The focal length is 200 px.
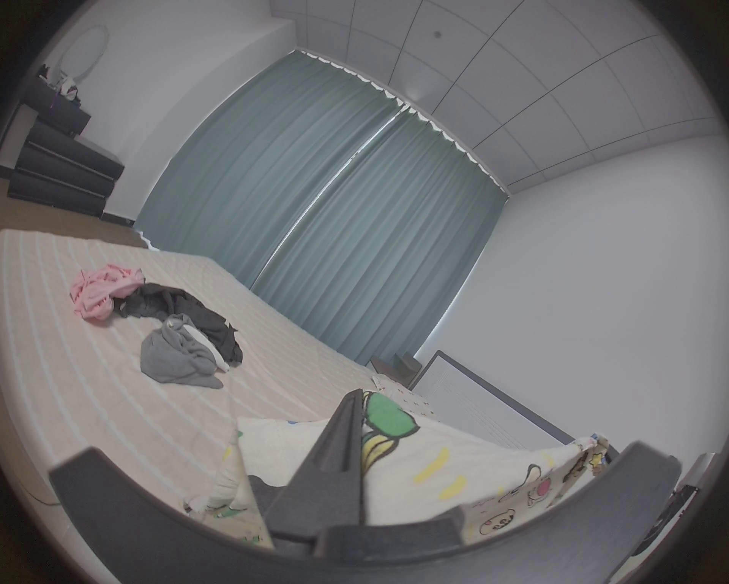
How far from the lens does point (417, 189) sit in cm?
174.5

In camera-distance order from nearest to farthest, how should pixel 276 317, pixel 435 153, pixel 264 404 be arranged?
1. pixel 264 404
2. pixel 276 317
3. pixel 435 153

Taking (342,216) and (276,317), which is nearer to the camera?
(276,317)

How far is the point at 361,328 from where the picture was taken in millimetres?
1763

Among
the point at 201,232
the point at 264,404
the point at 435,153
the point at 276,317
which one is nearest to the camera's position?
the point at 264,404

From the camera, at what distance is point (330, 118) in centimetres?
155.0

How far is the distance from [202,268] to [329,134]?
1631 mm

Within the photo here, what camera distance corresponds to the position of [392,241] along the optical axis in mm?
1744

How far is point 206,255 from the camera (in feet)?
4.845

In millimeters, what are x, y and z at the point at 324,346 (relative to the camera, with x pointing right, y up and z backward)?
(-280, -391, -1362)

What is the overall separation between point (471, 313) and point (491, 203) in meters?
1.385

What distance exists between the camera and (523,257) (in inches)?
50.99

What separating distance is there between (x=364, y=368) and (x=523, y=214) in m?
2.097

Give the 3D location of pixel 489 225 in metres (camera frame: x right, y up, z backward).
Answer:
(1.420, 0.750, -1.915)

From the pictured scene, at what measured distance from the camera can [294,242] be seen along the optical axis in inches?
63.20

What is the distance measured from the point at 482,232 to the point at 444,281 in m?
0.747

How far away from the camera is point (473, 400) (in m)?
0.979

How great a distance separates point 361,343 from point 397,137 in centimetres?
208.2

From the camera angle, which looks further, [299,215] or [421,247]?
[421,247]

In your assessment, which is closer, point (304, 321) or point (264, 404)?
point (264, 404)

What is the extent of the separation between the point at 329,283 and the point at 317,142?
1.349m

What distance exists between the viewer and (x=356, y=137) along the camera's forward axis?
5.274 feet

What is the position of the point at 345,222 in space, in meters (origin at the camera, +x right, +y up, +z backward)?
(-0.157, 0.606, -1.662)
